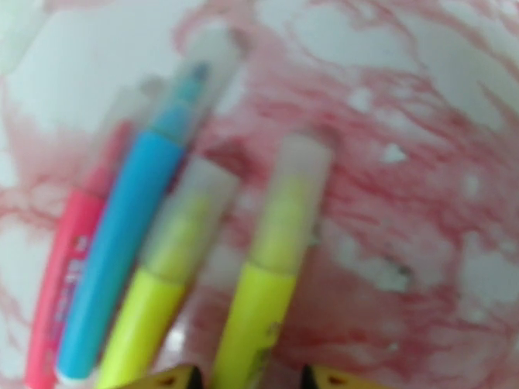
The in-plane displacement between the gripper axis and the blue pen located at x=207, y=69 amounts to 1.7 centimeters left and 8.5 centimeters up.
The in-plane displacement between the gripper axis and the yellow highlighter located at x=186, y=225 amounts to 2.1 centimeters left and 4.4 centimeters up.
